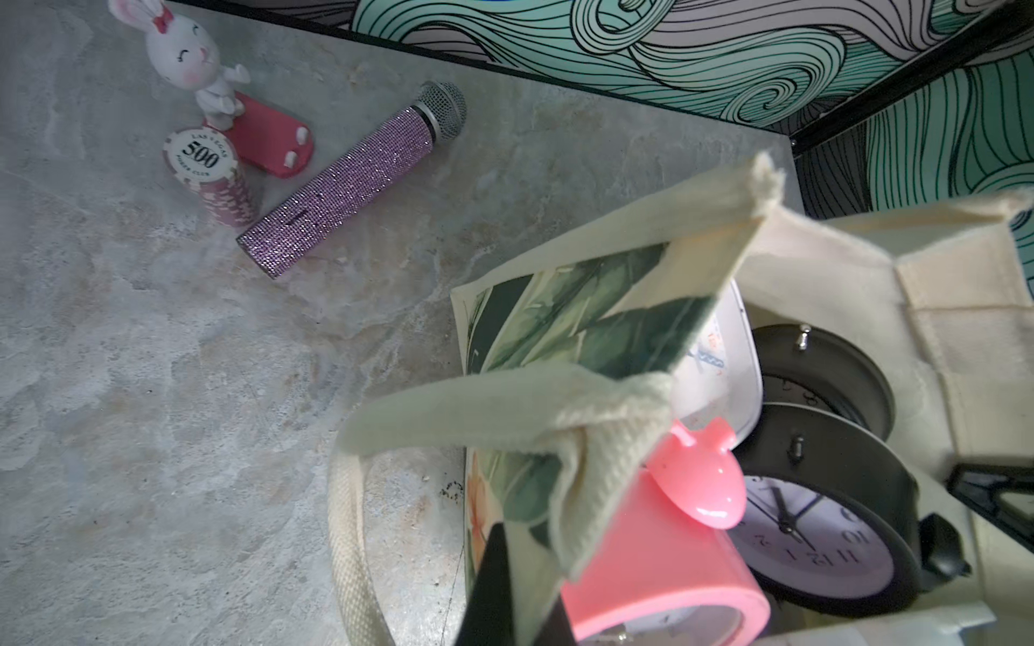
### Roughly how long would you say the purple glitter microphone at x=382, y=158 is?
9.1 inches.

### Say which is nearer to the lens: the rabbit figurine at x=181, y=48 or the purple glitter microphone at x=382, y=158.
The rabbit figurine.

